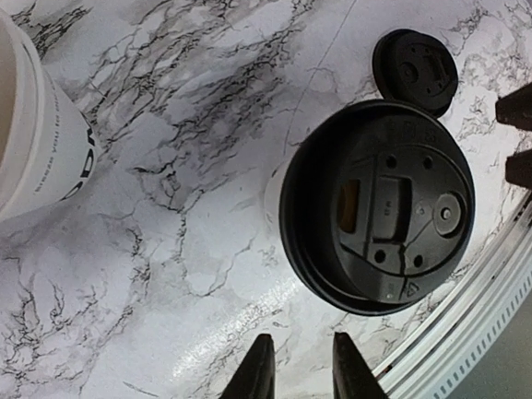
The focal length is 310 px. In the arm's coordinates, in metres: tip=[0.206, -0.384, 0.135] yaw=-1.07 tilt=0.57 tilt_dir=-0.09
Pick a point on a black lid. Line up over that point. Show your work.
Black lid: pixel (415, 71)
Going straight down, the gripper lands at: (244, 266)
Offset right in the picture ≈ 0.140 m
Offset up in the picture ≈ 0.152 m
Picture right, in the arm's axes = (cos(yaw), sin(yaw)) = (cos(-1.07), sin(-1.07)) = (0.480, -0.877)
Picture up, in the arm's axes = (-sin(yaw), cos(yaw)) = (0.877, 0.480)
Move = offset right × picture right + offset up × picture up = 0.140 × (0.480, -0.877) + 0.152 × (0.877, 0.480) = (0.201, -0.050) m
Goal = tip + move = (0.206, -0.384) + (0.201, -0.050) = (0.407, -0.434) m
Length of the move = √(0.201² + (-0.050)²) = 0.207 m
Lined up to begin with (within 0.02 m)? 0.207 ≥ 0.02, so no
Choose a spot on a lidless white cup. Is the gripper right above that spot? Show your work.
Lidless white cup: pixel (50, 149)
Going straight down, the gripper lands at: (244, 266)
Offset right in the picture ≈ -0.095 m
Offset up in the picture ≈ 0.069 m
Picture right, in the arm's axes = (cos(yaw), sin(yaw)) = (cos(-1.07), sin(-1.07)) = (0.480, -0.877)
Picture up, in the arm's axes = (-sin(yaw), cos(yaw)) = (0.877, 0.480)
Move = offset right × picture right + offset up × picture up = -0.095 × (0.480, -0.877) + 0.069 × (0.877, 0.480) = (0.015, 0.116) m
Goal = tip + move = (0.206, -0.384) + (0.015, 0.116) = (0.221, -0.268) m
Length of the move = √(0.015² + 0.116²) = 0.117 m
Lined up (within 0.02 m)? 0.117 ≥ 0.02, so no
